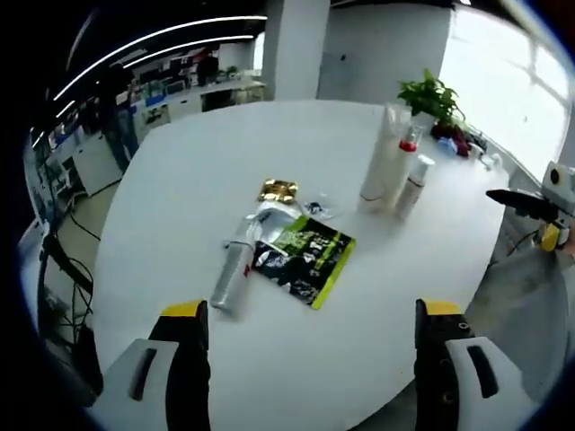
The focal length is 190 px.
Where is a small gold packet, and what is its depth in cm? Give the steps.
Pixel: (278, 190)
Edges: (260, 189), (295, 193)
Size in the image = √((295 - 260)² + (193 - 189)²) = 35 px
Actual size ≈ 6.4 cm
Distance = focal length × actual size / size in the image = 190 × 6.4 / 35 = 34.7 cm
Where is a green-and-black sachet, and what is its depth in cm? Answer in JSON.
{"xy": [301, 260], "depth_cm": 23.9}
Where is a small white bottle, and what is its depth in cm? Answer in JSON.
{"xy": [413, 184], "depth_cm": 25.4}
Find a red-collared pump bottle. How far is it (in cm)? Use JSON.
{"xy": [406, 162], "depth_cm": 26.2}
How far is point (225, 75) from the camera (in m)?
2.461
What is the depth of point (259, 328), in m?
0.177
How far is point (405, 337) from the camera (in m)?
0.174
